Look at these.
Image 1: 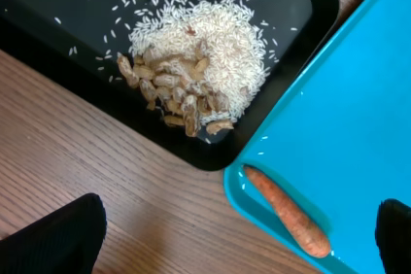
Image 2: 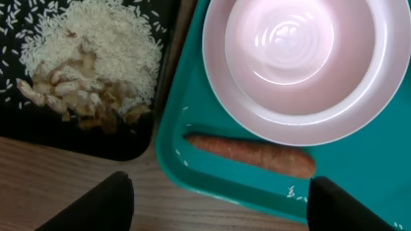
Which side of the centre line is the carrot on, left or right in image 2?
right
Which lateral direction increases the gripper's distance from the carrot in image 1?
left
